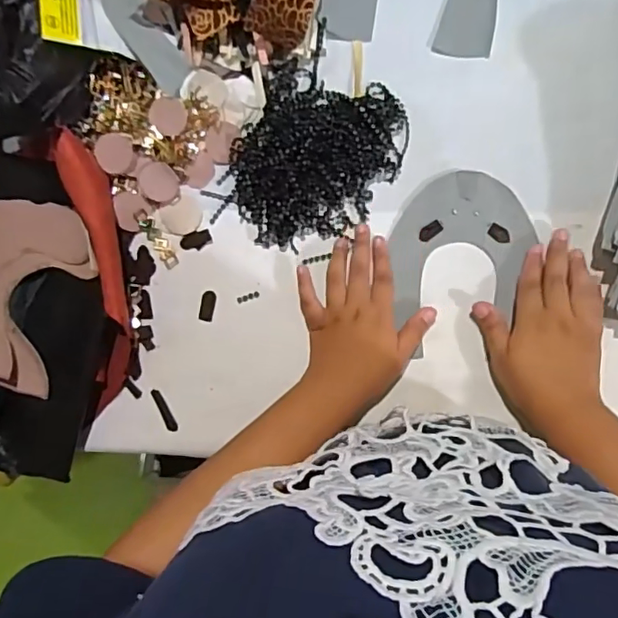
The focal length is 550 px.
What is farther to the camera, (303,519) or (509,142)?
(509,142)

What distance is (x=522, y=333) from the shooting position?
1.421ft

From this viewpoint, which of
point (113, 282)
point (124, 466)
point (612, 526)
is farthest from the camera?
point (124, 466)

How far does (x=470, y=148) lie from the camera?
0.496 meters

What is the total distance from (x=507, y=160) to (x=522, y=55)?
0.092 meters

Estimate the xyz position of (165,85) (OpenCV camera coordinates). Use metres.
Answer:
(-0.128, -0.196, 0.516)

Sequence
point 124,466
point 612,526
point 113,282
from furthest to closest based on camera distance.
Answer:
1. point 124,466
2. point 113,282
3. point 612,526

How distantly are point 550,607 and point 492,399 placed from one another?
295mm

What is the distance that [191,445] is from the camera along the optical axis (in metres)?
0.492

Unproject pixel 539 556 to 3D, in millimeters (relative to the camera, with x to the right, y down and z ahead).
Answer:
(83, 90, 188)

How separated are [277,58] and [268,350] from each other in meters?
0.266

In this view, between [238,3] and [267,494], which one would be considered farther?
[238,3]

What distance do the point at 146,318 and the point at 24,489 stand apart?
48.4 cm

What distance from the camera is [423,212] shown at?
1.612 ft

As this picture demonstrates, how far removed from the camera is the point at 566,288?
17.59 inches

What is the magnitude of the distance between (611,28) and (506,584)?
0.489 metres

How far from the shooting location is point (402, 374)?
46.8 cm

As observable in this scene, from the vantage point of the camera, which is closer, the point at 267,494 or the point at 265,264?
the point at 267,494

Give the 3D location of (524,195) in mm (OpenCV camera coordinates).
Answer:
(186, -93, 483)

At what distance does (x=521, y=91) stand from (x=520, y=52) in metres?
0.034

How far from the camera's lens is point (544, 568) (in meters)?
0.183

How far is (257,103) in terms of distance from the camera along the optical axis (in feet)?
1.725

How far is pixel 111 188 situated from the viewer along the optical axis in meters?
0.519
